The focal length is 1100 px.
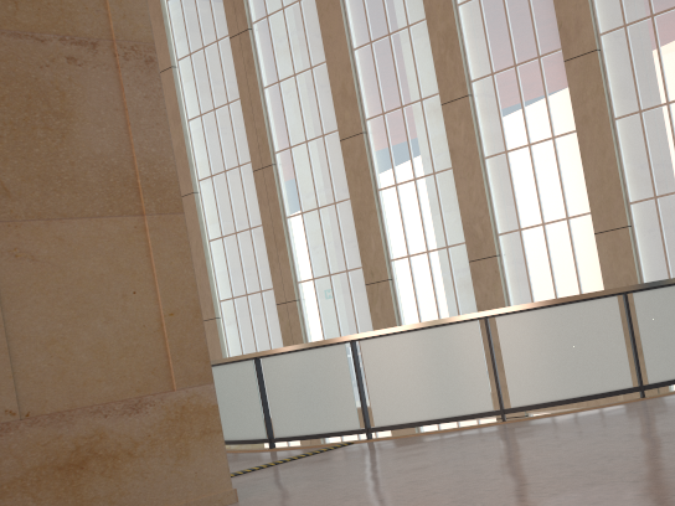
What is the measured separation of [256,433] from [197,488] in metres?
7.19

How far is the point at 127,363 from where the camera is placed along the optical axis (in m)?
12.6

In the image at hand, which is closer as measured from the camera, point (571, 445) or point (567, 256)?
point (571, 445)

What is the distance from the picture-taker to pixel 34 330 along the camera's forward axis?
39.1 feet

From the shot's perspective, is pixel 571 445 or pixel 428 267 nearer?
pixel 571 445

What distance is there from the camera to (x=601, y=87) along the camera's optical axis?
21274 millimetres

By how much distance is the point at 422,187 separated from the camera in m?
25.0

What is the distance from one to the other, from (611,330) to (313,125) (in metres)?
12.6

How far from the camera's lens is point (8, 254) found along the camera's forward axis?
1189cm

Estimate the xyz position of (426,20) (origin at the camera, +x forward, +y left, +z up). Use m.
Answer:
(24.40, -1.97, 5.10)

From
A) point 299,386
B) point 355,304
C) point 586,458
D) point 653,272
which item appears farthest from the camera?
point 355,304

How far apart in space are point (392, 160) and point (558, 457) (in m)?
14.4

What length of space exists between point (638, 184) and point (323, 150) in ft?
29.1

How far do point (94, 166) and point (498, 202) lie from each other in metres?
12.3

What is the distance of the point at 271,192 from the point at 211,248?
10.2 feet

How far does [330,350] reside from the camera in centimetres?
1837

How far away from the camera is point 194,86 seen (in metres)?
30.7

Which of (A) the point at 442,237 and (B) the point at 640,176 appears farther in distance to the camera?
(A) the point at 442,237

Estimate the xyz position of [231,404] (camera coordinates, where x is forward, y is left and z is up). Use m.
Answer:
(20.76, 1.98, -2.86)

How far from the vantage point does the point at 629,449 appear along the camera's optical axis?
11.4 meters

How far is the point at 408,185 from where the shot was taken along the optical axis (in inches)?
995

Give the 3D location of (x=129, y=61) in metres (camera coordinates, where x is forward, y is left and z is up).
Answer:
(13.34, 2.41, 2.23)

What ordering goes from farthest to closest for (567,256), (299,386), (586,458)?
(567,256) > (299,386) > (586,458)
